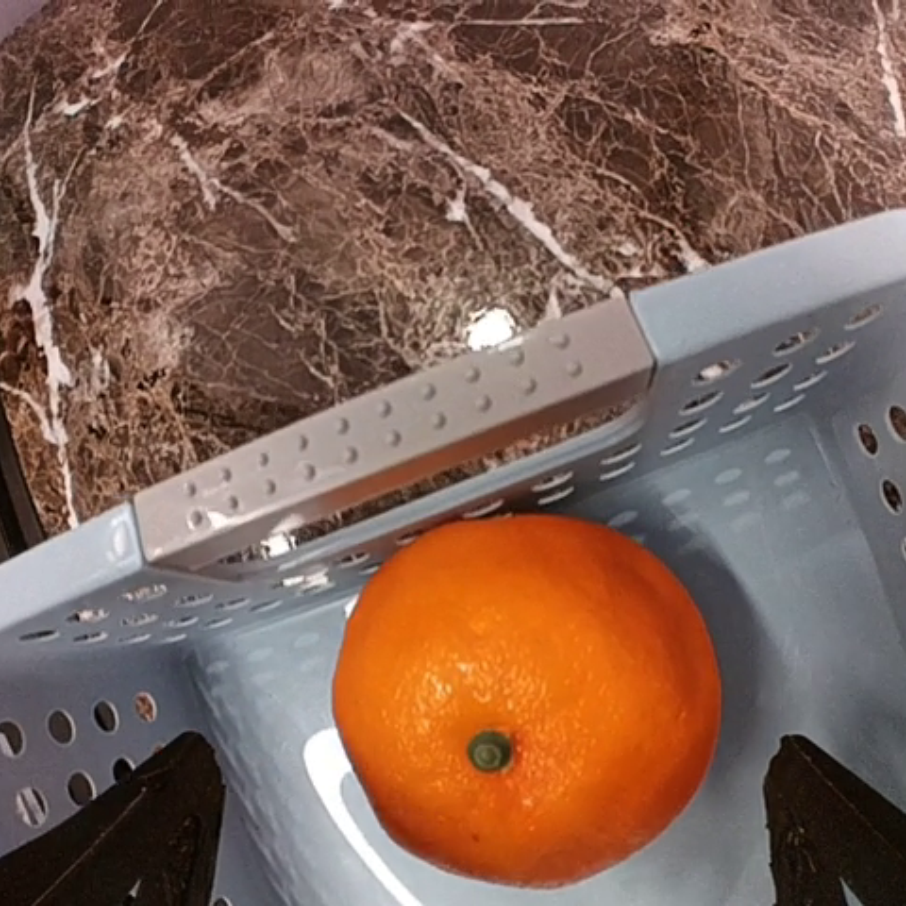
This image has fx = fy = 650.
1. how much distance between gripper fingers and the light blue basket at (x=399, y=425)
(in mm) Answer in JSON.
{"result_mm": 58}
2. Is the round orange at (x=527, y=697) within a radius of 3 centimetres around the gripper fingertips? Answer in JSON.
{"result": true}
